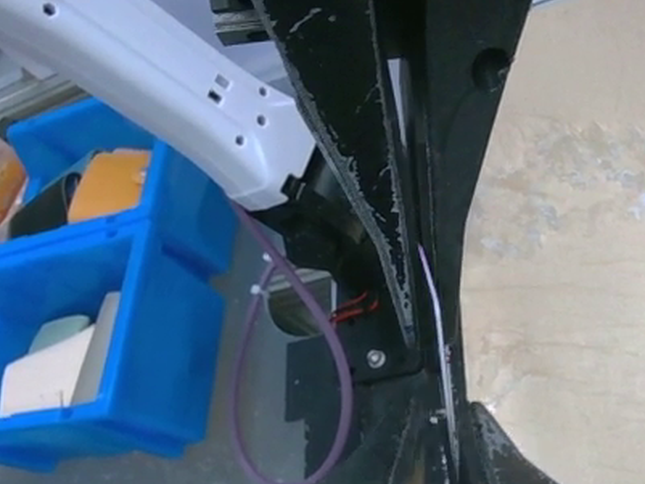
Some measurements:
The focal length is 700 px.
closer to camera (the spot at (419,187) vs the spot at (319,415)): spot at (419,187)
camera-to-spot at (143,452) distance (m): 0.580
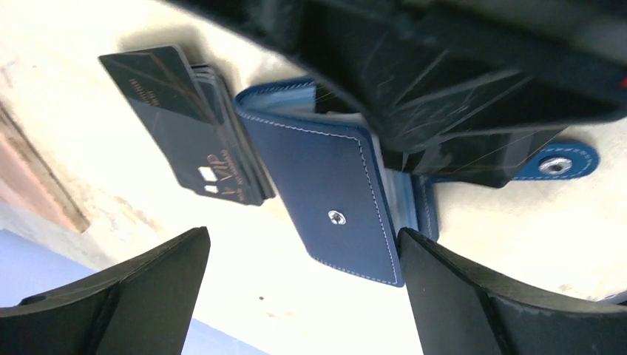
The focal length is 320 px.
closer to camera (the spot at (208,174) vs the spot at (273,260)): spot at (208,174)
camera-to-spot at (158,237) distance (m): 0.323
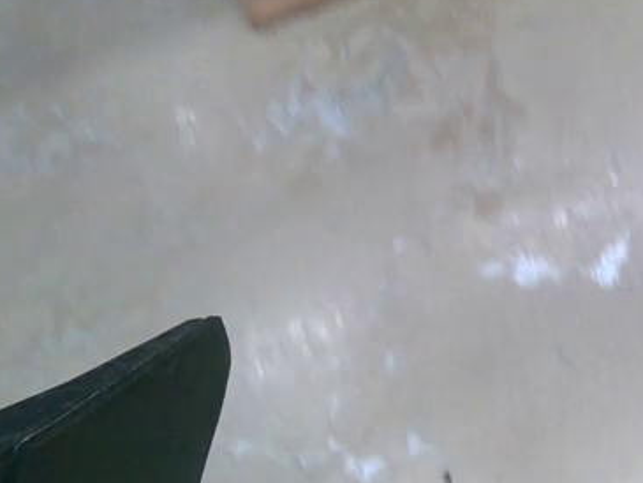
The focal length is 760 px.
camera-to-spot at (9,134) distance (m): 0.378
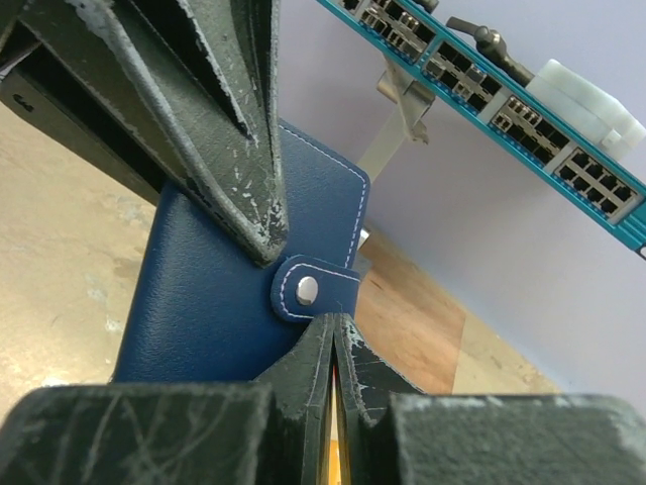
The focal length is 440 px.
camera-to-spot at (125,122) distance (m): 0.104
